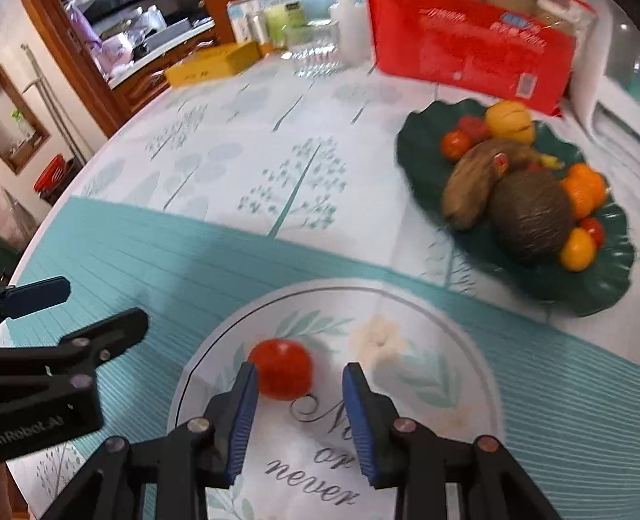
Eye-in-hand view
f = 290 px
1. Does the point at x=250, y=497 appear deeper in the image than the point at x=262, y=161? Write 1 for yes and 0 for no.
0
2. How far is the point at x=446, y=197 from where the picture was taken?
About 16.7 centimetres
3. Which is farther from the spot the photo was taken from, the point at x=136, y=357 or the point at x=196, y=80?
The point at x=196, y=80
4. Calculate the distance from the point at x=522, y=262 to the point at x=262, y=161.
About 23.6 centimetres
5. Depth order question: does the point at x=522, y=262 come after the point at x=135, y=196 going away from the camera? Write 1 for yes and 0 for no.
0
